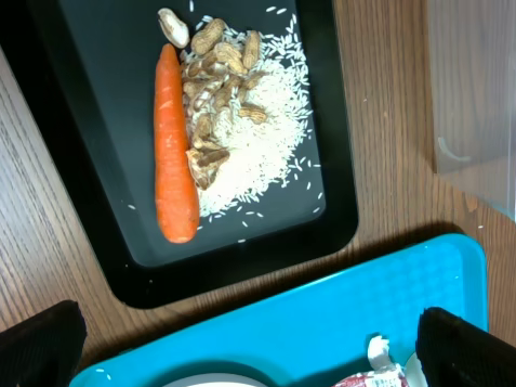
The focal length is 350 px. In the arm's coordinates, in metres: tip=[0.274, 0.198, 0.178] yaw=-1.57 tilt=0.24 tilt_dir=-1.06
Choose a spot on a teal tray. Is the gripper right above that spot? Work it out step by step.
Teal tray: pixel (288, 342)
Spot straight below the gripper: (203, 170)
Error right in the picture ≈ 0.079 m
Error up in the picture ≈ -0.186 m
Picture right, in the arm's axes = (cos(yaw), sin(yaw)) = (cos(-1.57), sin(-1.57)) = (0.001, -1.000)
Picture up, in the arm's axes = (-sin(yaw), cos(yaw)) = (1.000, 0.001)
Move = error right × picture right + error up × picture up = 0.079 × (0.001, -1.000) + (-0.186) × (1.000, 0.001) = (-0.186, -0.079) m
Goal = tip + move = (0.274, 0.198) + (-0.186, -0.079) = (0.088, 0.119) m
Length of the move = √((-0.186)² + (-0.079)²) = 0.202 m
Lined up (within 0.02 m)? 0.202 ≥ 0.02, so no
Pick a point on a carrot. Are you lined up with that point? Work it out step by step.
Carrot: pixel (175, 185)
Spot straight below the gripper: (203, 170)
Error right in the picture ≈ -0.019 m
Error up in the picture ≈ -0.010 m
Picture right, in the arm's axes = (cos(yaw), sin(yaw)) = (cos(-1.57), sin(-1.57)) = (0.001, -1.000)
Picture up, in the arm's axes = (-sin(yaw), cos(yaw)) = (1.000, 0.001)
Move = error right × picture right + error up × picture up = -0.019 × (0.001, -1.000) + (-0.010) × (1.000, 0.001) = (-0.010, 0.019) m
Goal = tip + move = (0.274, 0.198) + (-0.010, 0.019) = (0.264, 0.217) m
Length of the move = √((-0.010)² + 0.019²) = 0.021 m
Lined up (within 0.02 m)? 0.021 ≥ 0.02, so no
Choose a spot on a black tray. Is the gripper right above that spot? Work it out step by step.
Black tray: pixel (81, 44)
Spot straight below the gripper: (203, 170)
Error right in the picture ≈ -0.074 m
Error up in the picture ≈ 0.079 m
Picture right, in the arm's axes = (cos(yaw), sin(yaw)) = (cos(-1.57), sin(-1.57)) = (0.001, -1.000)
Picture up, in the arm's axes = (-sin(yaw), cos(yaw)) = (1.000, 0.001)
Move = error right × picture right + error up × picture up = -0.074 × (0.001, -1.000) + 0.079 × (1.000, 0.001) = (0.079, 0.074) m
Goal = tip + move = (0.274, 0.198) + (0.079, 0.074) = (0.353, 0.272) m
Length of the move = √(0.079² + 0.074²) = 0.108 m
Lined up (within 0.02 m)? 0.108 ≥ 0.02, so no
